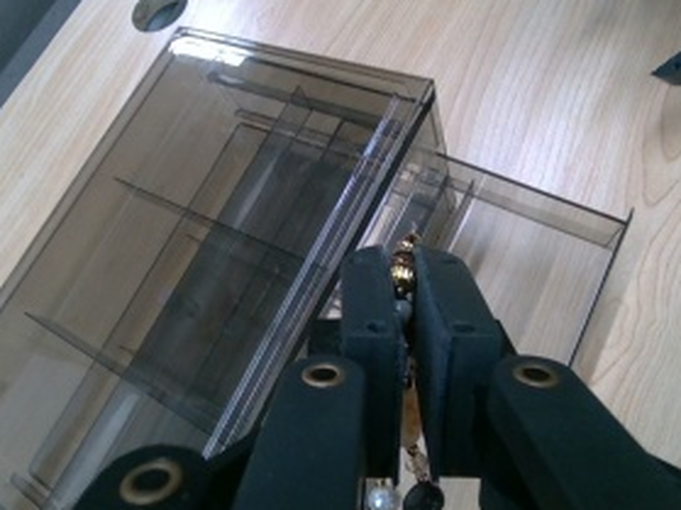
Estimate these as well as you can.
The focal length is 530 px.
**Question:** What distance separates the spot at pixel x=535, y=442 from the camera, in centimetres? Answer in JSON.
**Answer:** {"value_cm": 5.8}

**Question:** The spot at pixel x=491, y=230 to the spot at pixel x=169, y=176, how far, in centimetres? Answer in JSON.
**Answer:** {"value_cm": 16.8}

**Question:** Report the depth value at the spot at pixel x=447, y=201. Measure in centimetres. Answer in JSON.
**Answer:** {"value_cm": 27.4}

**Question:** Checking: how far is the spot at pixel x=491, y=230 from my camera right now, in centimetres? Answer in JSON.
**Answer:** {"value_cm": 28.2}

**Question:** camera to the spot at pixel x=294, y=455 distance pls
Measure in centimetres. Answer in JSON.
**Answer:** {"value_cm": 5.8}

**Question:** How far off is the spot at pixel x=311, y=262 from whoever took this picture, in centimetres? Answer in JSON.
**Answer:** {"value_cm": 18.3}

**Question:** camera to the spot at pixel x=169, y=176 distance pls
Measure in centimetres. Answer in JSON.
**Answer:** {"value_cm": 26.4}

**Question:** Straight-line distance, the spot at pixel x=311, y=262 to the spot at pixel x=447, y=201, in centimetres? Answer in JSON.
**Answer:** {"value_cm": 11.6}

